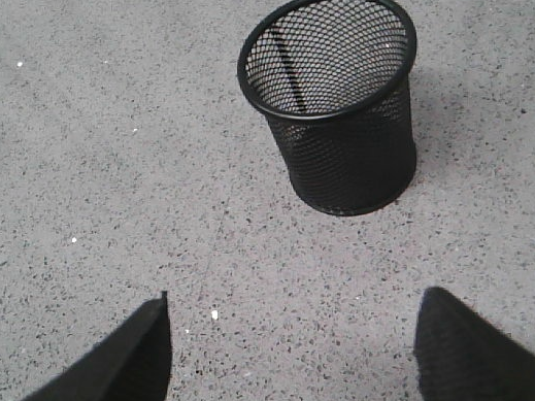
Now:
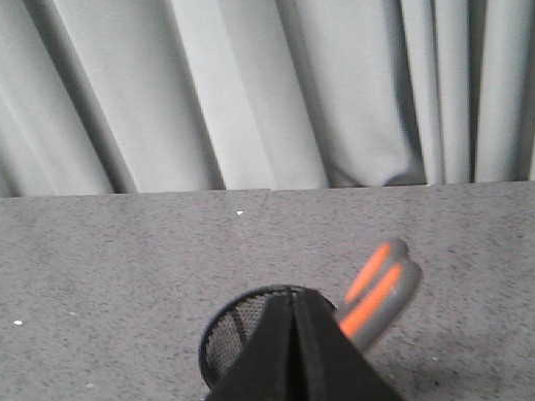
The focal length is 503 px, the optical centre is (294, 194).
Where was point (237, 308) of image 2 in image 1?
[278, 25]
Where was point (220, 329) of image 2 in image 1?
[260, 49]
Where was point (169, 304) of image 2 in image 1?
[208, 48]
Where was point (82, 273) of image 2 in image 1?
[112, 22]
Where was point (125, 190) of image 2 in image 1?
out of view
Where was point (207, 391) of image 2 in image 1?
[256, 131]
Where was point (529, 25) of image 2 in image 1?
out of view
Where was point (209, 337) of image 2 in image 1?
[248, 57]
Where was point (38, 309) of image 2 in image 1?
[72, 61]
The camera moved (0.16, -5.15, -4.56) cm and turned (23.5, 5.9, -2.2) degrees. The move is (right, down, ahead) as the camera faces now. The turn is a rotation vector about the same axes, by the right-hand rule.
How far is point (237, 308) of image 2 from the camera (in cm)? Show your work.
Match in image 1: (278, 25)
Lens distortion: small
With the camera's turn undone = (278, 25) rotated by (-23.5, -5.9, 2.2) degrees = (230, 236)
Shift in y = 236 - 308 = -72 px
Pixels from centre = 236 - 194 = 42 px
Depth = (focal length * move down - pixels from centre * move ahead) / shift = (503 * (-5.15) - 42 * (-4.56)) / (-72) = (-2590.45 - (-191.52)) / (-72) = -2398.93 / (-72) = 33.3 cm
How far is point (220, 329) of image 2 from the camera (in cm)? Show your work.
Match in image 1: (260, 49)
Lens distortion: small
With the camera's turn undone = (260, 49) rotated by (-23.5, -5.9, 2.2) degrees = (210, 257)
Shift in y = 257 - 329 = -72 px
Pixels from centre = 257 - 194 = 63 px
Depth = (focal length * move down - pixels from centre * move ahead) / shift = (503 * (-5.15) - 63 * (-4.56)) / (-72) = (-2590.45 - (-287.28)) / (-72) = -2303.17 / (-72) = 32.0 cm
